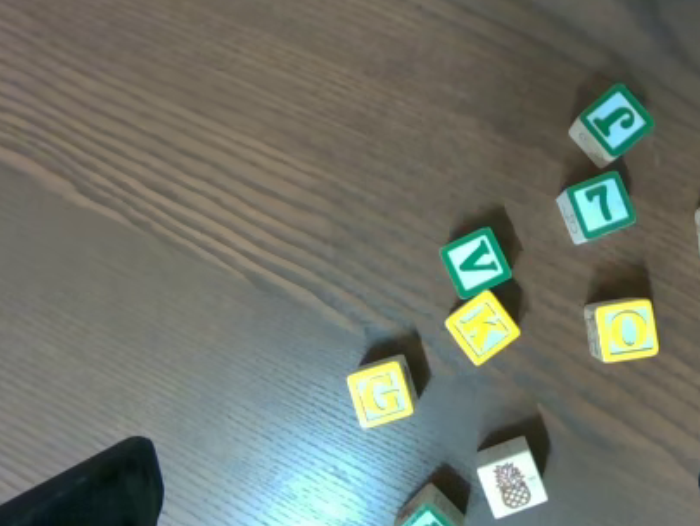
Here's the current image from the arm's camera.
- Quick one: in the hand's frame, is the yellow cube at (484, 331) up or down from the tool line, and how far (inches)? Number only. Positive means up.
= -3.5
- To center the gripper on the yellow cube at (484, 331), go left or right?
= right
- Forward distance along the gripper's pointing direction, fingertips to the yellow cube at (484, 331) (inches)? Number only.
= 7.3
